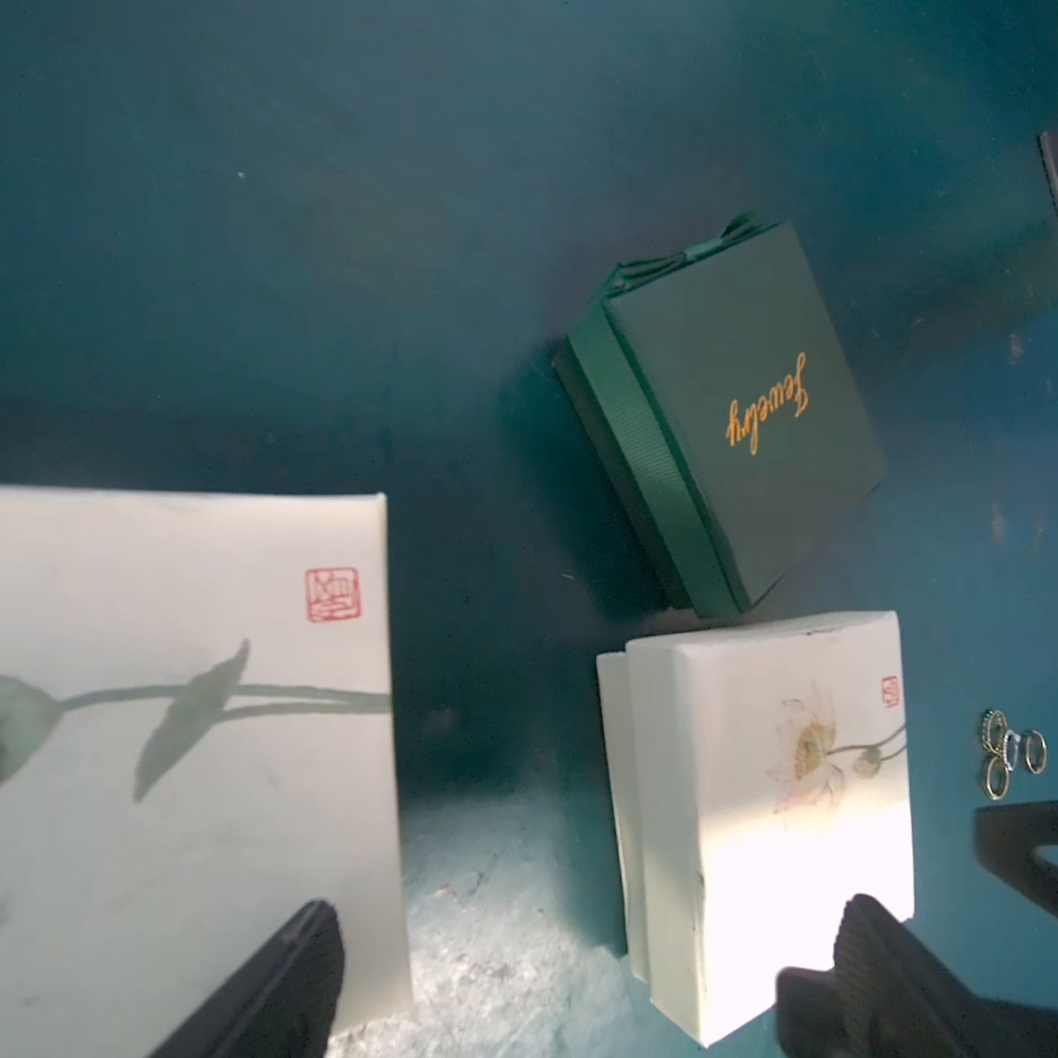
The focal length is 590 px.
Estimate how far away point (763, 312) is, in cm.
16.9
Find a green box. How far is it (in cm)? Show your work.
Location: (702, 361)
Edge pixels: (654, 259), (801, 557)
Span in pixels = sqrt((801 - 654)^2 + (557 - 259)^2) = 332 px
Real span ≈ 8.6 cm
Depth = focal length * real span / span in pixels = 590 * 8.6 / 332 = 15.3 cm
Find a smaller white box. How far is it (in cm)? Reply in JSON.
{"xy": [755, 721], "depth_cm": 14.1}
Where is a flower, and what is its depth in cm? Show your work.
Location: (814, 784)
Edge pixels: (792, 699), (812, 804)
Span in pixels = sqrt((812 - 792)^2 + (804 - 699)^2) = 107 px
Real span ≈ 2.5 cm
Depth = focal length * real span / span in pixels = 590 * 2.5 / 107 = 13.8 cm
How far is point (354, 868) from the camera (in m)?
0.101
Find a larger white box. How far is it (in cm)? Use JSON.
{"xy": [73, 747], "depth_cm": 8.4}
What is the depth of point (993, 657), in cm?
28.4
